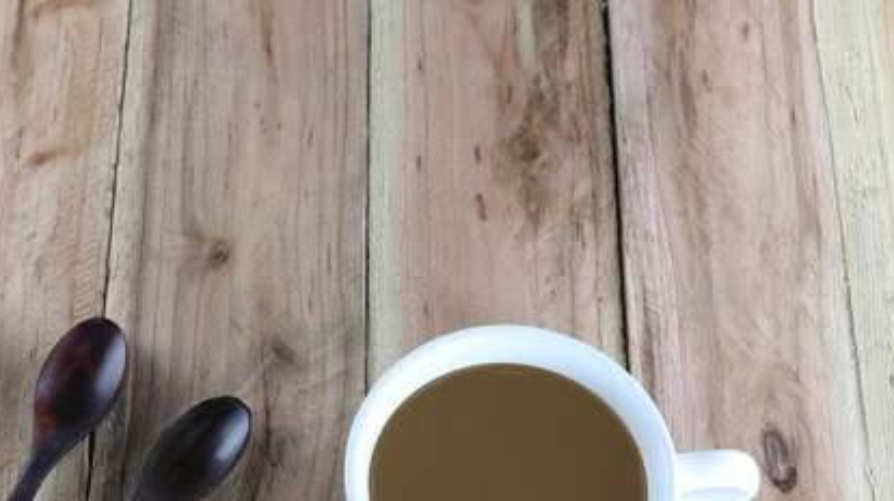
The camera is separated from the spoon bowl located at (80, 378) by 23 inches.
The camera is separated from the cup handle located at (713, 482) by 21 inches.
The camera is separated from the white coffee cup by 21 inches.
